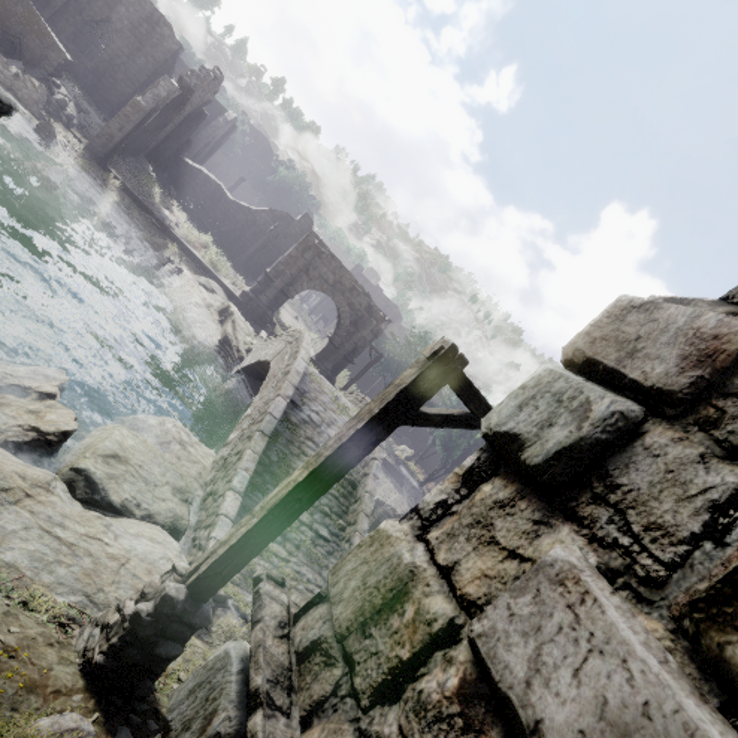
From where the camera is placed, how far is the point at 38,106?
79.5ft

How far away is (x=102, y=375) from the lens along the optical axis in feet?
47.8

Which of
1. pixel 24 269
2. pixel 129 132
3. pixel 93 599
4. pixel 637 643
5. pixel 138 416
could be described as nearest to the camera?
pixel 637 643

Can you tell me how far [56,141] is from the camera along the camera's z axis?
969 inches

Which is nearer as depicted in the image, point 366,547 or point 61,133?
point 366,547

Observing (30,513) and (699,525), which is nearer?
(699,525)

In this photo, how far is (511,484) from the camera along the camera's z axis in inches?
90.0

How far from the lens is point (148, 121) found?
30.5 m

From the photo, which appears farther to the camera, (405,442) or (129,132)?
(405,442)

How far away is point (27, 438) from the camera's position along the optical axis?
7.94 metres

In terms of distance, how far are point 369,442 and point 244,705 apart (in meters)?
2.50

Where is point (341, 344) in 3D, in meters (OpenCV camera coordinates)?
(-1.70, -1.47, 31.60)

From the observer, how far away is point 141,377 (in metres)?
16.9

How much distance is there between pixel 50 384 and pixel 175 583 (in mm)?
6810

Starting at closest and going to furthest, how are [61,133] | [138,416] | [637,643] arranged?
[637,643] < [138,416] < [61,133]

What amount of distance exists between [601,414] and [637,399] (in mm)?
190

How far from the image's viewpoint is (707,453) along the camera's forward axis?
66.9 inches

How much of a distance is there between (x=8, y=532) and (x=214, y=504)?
15.1 ft

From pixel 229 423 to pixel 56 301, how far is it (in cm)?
710

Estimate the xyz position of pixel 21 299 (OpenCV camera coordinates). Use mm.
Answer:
(-9702, -1864, 14318)

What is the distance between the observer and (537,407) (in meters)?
2.44

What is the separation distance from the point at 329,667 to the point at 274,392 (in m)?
12.0

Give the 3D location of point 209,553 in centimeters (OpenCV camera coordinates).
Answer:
(-159, 188, 480)
